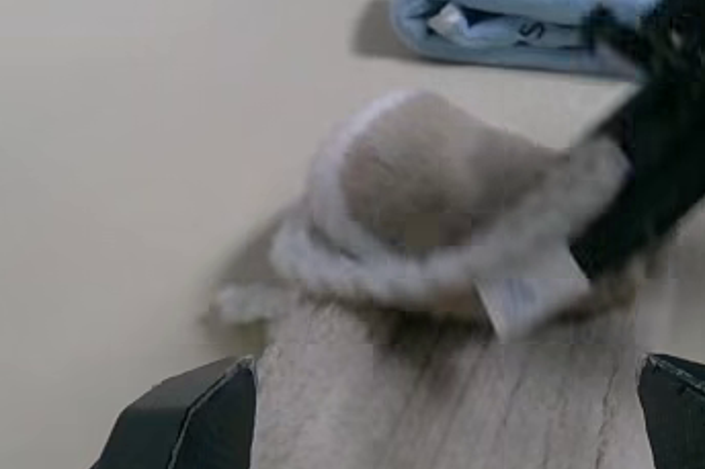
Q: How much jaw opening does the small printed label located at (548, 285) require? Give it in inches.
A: 0.6 inches.
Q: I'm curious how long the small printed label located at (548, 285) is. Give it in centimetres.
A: 2.6 centimetres.
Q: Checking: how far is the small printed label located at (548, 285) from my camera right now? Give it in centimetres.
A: 20.2 centimetres.
